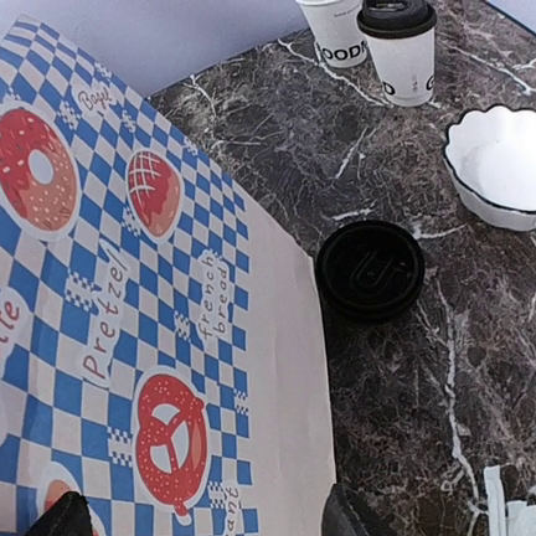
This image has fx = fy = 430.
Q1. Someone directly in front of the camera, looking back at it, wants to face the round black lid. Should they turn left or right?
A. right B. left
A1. B

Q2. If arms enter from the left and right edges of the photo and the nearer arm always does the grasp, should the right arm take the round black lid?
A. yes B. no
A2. A

